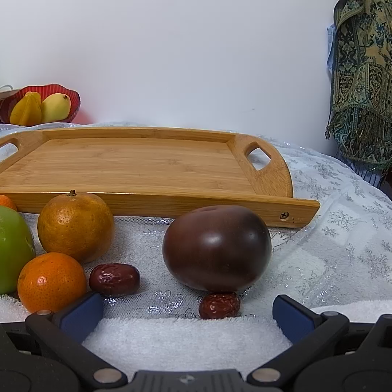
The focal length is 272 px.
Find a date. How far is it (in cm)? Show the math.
Position in the image: (219, 305)
Endpoints: (199, 307), (240, 304)
Apparent size = sqrt((240 - 199)^2 + (307 - 304)^2) = 41 px
Actual size ≈ 2.3 cm
Depth = focal length * actual size / apparent size = 272 * 2.3 / 41 = 15.3 cm
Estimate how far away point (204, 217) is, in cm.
15.2
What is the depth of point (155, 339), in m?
0.12
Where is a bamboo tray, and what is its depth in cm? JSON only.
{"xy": [125, 164], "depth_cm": 30.5}
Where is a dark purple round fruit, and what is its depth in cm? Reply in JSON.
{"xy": [216, 247], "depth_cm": 13.9}
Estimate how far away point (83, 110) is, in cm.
71.0
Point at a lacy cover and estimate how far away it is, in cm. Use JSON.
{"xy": [355, 233], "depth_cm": 23.3}
